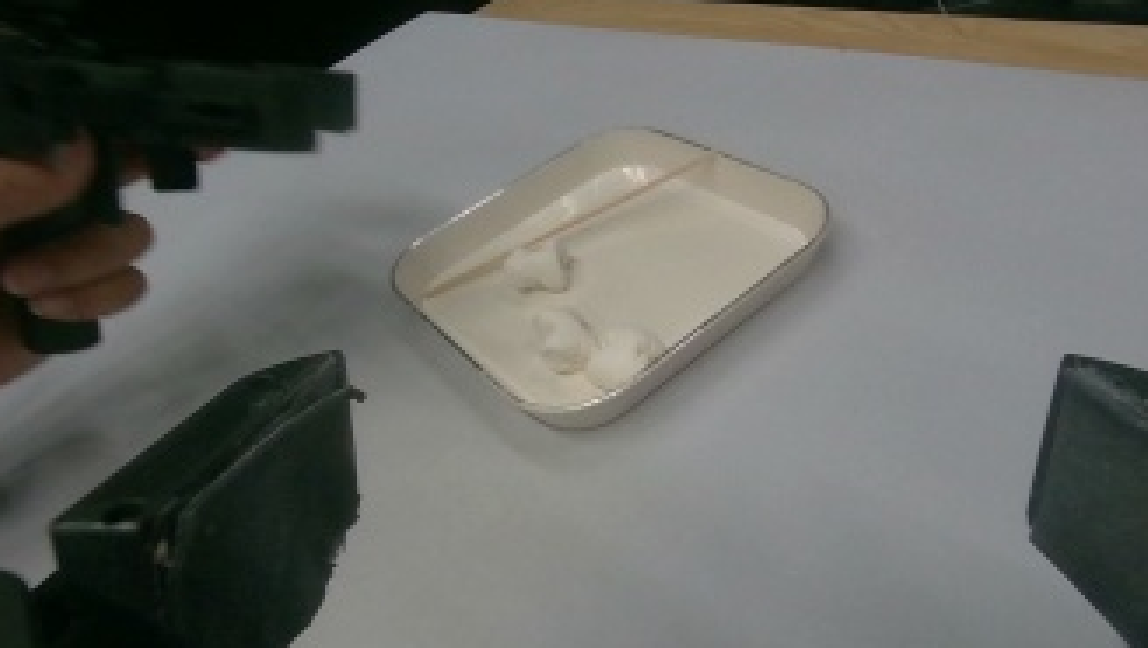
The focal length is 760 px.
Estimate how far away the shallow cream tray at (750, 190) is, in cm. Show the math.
True size ≈ 14.6 cm
Opposite edges: (475, 362), (731, 161)
Size in the image = √((731 − 475)² + (362 − 161)²) = 325 px
Depth = focal length × true size / size in the image = 760 × 14.6 / 325 = 34.1 cm
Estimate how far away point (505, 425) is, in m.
0.280
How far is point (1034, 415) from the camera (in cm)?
22.9
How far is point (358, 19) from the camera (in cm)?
118.6
